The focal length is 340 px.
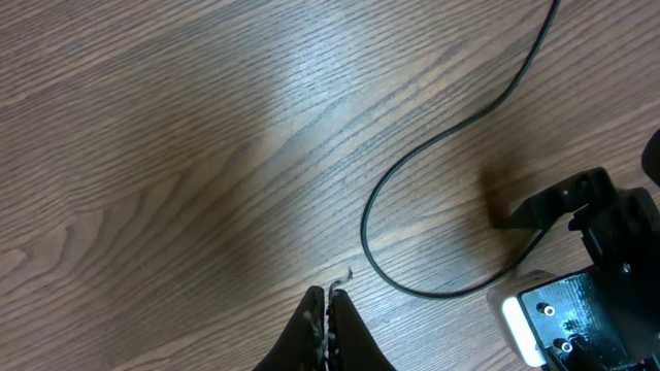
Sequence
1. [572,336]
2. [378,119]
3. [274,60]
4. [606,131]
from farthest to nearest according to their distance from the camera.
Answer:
1. [606,131]
2. [378,119]
3. [274,60]
4. [572,336]

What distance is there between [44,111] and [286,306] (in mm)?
234

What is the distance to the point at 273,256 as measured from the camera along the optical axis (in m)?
0.281

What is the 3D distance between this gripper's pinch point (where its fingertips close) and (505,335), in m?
0.157

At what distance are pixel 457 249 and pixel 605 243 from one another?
0.121 meters

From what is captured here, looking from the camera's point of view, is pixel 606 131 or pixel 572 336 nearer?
pixel 572 336

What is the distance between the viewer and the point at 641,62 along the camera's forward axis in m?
0.291

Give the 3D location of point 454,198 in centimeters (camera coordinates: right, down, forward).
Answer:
(10.8, 1.1, 29.4)

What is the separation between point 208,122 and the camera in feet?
0.823

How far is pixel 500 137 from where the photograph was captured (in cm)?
28.8

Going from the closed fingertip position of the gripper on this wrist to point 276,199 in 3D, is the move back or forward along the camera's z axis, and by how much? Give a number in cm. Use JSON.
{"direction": "forward", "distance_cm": 17.6}

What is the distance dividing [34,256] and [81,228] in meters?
0.042

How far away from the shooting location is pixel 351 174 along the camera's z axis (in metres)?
0.276

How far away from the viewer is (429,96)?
27.1 centimetres

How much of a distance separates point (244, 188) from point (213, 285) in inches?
3.48

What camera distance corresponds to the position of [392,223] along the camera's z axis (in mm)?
290

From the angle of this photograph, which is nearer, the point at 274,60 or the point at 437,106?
the point at 274,60

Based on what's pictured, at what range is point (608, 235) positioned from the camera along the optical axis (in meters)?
0.201

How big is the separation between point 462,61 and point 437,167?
0.088 metres

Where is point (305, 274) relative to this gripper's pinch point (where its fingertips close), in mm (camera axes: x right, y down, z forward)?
(-21, 43, 194)

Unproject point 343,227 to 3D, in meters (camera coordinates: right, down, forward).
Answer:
(0.011, 0.035, 0.285)

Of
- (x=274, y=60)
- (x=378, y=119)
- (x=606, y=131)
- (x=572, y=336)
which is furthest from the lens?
(x=606, y=131)

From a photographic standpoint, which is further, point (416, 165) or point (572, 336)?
point (416, 165)

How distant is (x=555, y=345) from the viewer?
181 millimetres

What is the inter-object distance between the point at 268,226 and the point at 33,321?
200 mm

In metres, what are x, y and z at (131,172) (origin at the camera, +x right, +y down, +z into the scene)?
(-0.150, -0.010, 0.251)

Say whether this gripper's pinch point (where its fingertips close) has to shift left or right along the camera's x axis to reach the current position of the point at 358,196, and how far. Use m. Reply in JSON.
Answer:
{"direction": "right", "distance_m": 0.023}
